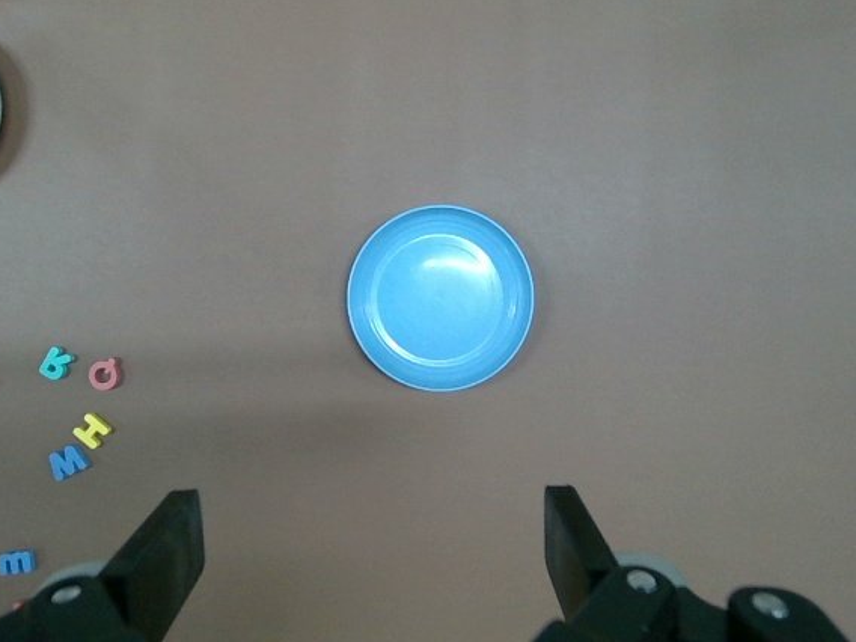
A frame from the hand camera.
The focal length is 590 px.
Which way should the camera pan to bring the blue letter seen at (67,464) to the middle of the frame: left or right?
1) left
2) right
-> 1)
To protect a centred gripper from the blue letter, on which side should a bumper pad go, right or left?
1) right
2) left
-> 2)
